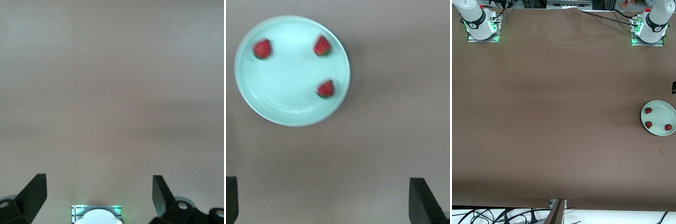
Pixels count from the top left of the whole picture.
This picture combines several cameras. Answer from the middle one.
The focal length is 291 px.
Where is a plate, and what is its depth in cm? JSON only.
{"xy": [288, 89], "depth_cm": 53.5}
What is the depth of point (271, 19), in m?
0.482
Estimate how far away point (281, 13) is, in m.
0.503
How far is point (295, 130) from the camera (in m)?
0.565
